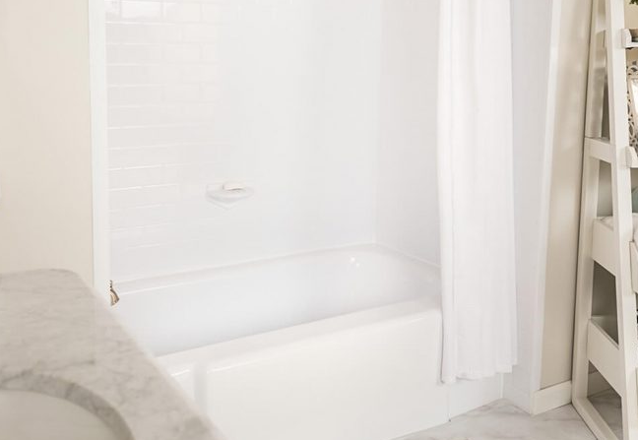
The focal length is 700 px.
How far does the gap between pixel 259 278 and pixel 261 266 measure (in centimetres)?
5

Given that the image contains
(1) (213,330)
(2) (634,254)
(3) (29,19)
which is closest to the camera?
(3) (29,19)

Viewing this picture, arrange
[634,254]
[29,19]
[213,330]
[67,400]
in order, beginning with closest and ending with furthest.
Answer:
[67,400]
[29,19]
[634,254]
[213,330]

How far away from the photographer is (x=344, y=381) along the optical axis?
2219 millimetres

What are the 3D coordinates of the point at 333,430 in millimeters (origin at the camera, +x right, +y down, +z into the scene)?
(41, 658, 2231)

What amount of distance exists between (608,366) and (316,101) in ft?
4.87

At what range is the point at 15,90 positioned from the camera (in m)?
1.60

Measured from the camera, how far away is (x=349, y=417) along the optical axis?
89.0 inches

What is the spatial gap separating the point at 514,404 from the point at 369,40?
1589mm

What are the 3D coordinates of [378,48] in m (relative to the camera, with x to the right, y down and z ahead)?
(0.26, -0.76, 3.08)

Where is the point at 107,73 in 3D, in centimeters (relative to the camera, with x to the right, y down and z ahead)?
(-76, -53, 244)

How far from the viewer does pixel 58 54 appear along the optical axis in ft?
5.37

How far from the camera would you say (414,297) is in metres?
2.86

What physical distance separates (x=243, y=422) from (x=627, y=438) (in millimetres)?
1198

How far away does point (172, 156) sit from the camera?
2639 millimetres

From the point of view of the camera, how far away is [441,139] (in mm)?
2347

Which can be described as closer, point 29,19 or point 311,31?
point 29,19

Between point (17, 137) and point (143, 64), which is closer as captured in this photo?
point (17, 137)

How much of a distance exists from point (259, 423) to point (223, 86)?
4.32ft

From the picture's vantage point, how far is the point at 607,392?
2855 mm

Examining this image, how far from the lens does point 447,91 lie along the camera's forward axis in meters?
2.33

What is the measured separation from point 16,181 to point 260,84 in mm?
1349

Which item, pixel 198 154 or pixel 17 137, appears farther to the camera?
pixel 198 154
